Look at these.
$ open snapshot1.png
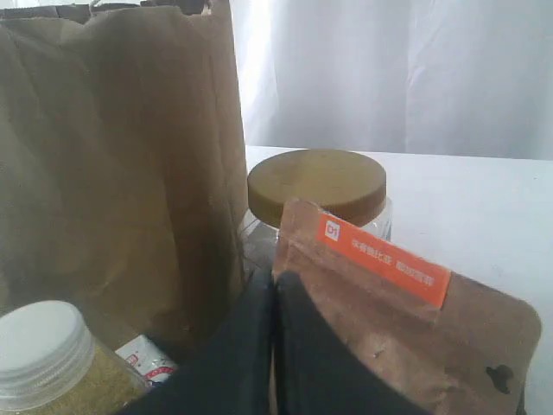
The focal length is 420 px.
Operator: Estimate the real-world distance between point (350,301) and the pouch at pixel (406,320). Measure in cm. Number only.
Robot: 2.7
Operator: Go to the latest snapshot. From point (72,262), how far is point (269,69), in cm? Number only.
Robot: 63.5
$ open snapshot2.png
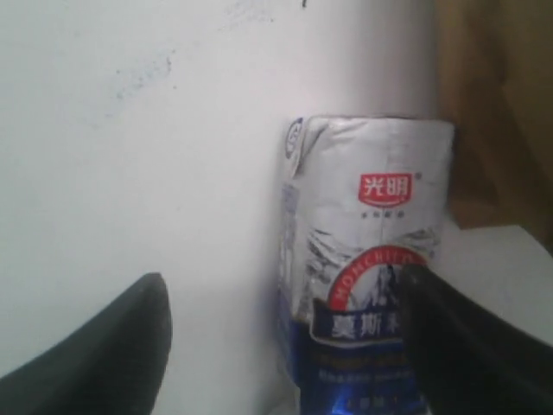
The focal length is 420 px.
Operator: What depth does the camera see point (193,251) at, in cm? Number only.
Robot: 16.4
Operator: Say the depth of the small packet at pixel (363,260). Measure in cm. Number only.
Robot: 13.3
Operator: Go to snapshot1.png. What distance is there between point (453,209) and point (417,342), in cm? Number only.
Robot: 37.0
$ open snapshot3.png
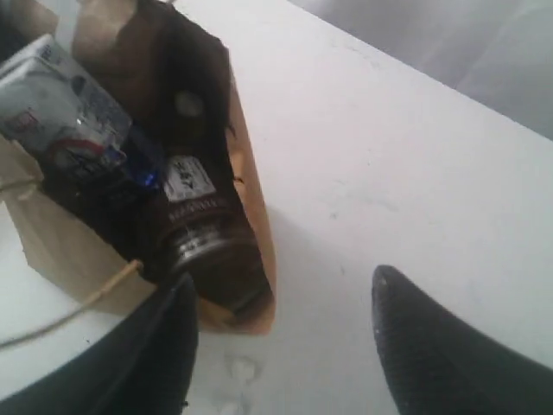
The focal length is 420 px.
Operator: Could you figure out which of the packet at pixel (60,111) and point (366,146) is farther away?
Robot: point (366,146)
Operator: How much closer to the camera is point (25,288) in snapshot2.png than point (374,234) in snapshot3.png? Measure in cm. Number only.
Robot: 37.1
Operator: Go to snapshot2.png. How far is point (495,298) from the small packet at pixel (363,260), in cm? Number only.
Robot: 11.9
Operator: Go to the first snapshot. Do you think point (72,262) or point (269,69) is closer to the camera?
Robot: point (72,262)
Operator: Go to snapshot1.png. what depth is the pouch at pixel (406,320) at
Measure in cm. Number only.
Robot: 17.5
